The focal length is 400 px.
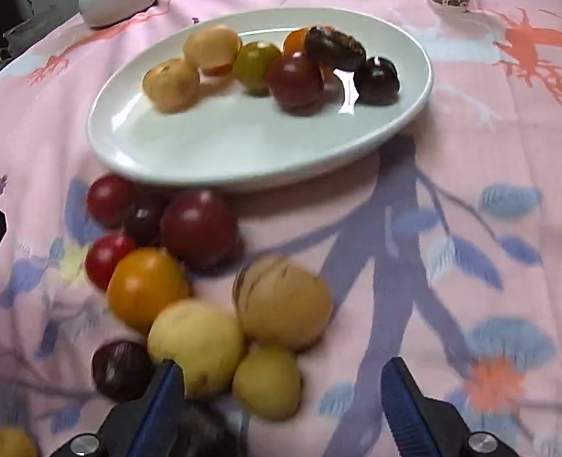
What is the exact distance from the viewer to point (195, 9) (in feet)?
1.565

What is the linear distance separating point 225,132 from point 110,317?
0.478ft

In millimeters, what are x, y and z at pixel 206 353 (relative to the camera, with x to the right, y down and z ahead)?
(-28, 46, 141)

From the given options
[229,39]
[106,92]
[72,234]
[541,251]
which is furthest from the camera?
[106,92]

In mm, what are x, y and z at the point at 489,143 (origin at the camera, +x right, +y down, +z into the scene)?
(135, -58, 229)

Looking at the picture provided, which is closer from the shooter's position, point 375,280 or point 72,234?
point 375,280

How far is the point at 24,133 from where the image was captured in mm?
347

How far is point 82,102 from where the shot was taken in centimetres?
35.8

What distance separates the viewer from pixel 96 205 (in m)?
0.221

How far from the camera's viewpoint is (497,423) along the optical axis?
125 mm

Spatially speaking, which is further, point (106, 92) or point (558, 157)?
point (106, 92)

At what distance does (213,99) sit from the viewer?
0.980 feet

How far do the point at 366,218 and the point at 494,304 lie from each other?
79mm

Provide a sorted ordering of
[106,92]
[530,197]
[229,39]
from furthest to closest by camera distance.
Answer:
[106,92] → [229,39] → [530,197]

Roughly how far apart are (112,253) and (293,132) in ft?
0.454

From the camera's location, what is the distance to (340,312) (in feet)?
0.572

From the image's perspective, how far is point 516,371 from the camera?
0.137 metres

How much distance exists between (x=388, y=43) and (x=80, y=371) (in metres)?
0.316

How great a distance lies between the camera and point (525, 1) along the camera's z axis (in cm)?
39.6

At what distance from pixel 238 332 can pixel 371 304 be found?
0.206 feet

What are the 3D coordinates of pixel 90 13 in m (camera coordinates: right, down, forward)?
(-0.305, -0.356, 0.521)

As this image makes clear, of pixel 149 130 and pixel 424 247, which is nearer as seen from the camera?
pixel 424 247

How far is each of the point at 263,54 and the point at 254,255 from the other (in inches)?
6.14
